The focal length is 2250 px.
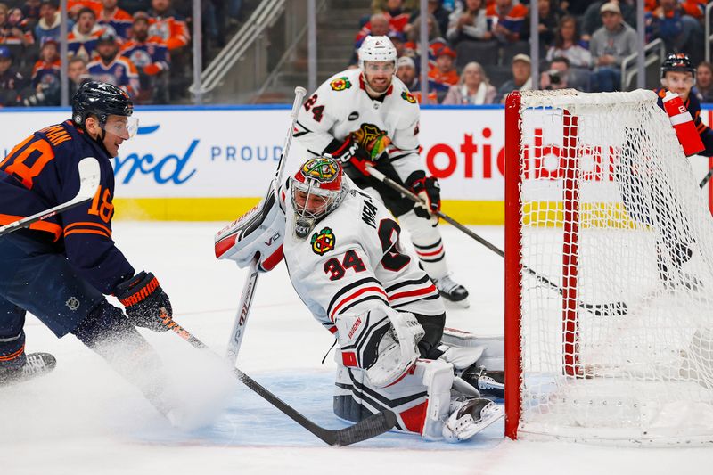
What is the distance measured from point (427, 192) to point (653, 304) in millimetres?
3432

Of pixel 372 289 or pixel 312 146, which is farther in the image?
pixel 312 146

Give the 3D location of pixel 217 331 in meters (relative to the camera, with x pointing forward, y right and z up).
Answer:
(9.02, -0.56, -0.38)

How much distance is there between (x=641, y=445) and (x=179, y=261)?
269 inches

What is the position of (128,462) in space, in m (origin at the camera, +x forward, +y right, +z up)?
(5.70, -0.58, -0.57)

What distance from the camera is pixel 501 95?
1473 centimetres

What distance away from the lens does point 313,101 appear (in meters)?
9.88

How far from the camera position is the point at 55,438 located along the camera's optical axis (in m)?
6.15

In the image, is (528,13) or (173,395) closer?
(173,395)

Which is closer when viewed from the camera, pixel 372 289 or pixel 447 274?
pixel 372 289

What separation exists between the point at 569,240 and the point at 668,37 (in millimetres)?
8430

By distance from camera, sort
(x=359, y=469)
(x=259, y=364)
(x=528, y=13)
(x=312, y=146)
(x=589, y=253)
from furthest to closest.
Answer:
(x=528, y=13), (x=312, y=146), (x=259, y=364), (x=589, y=253), (x=359, y=469)

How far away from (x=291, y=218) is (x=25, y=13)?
401 inches

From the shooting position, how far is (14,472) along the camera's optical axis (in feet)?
18.1

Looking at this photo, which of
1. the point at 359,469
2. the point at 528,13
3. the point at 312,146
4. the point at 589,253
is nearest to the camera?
the point at 359,469

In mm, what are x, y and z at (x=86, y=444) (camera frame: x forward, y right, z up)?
(6027, -722, -554)

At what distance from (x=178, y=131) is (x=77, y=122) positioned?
894 cm

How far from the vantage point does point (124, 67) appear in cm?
1612

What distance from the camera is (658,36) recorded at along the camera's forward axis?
1440cm

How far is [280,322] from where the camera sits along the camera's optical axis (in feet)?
31.1

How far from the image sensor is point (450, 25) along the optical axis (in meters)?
15.0

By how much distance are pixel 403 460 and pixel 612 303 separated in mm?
1251

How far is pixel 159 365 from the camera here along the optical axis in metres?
6.29
